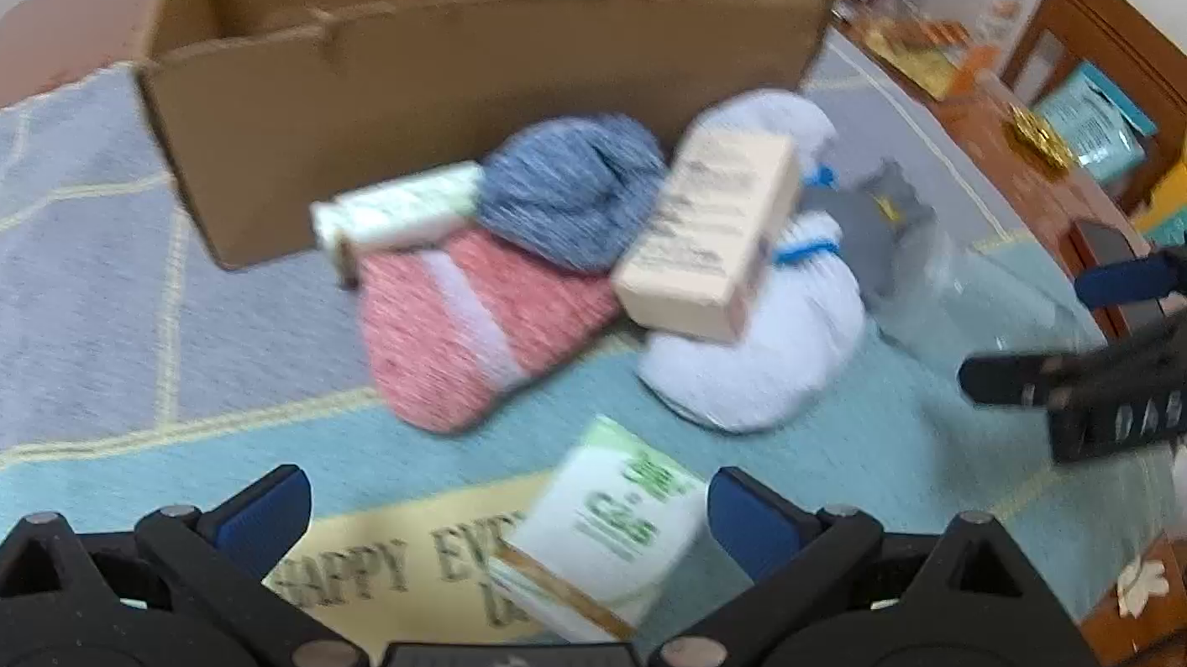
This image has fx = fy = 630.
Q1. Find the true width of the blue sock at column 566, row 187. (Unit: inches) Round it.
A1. approx. 2 in

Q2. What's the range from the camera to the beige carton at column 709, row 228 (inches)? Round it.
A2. approx. 8 in

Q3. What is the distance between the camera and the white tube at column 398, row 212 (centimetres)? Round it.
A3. approx. 21 cm

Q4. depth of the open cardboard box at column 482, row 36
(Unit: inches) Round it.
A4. approx. 8 in

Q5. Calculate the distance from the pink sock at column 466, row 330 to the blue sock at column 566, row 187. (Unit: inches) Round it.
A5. approx. 2 in

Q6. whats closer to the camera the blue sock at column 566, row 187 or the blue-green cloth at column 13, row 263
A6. the blue sock

